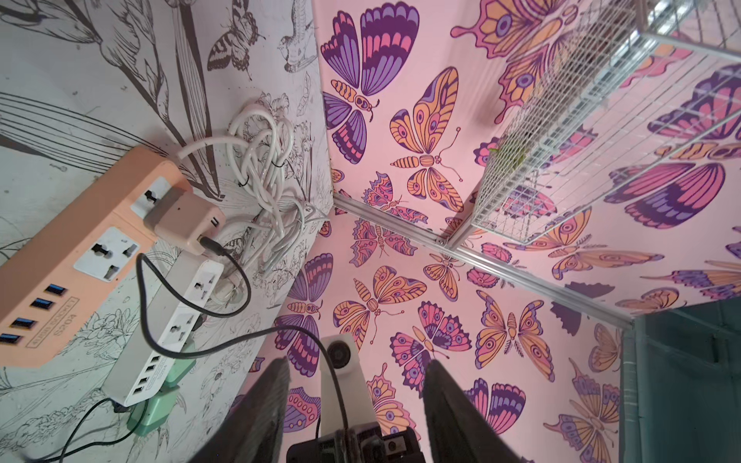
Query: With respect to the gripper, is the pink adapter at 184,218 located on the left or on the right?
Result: With respect to the fingers, the pink adapter at 184,218 is located on the left.
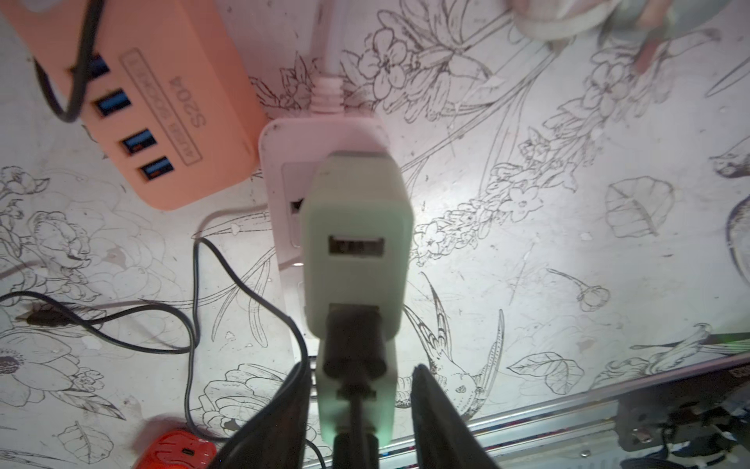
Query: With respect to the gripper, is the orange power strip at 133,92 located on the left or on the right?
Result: With respect to the fingers, the orange power strip at 133,92 is located on the left.
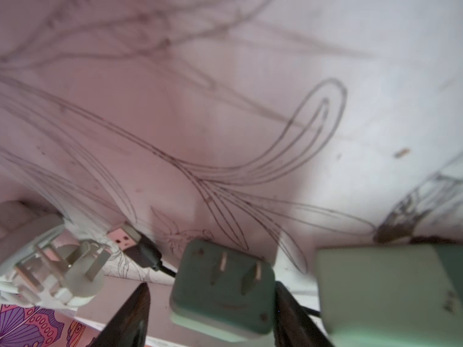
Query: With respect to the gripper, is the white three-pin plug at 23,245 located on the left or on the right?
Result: With respect to the fingers, the white three-pin plug at 23,245 is located on the left.
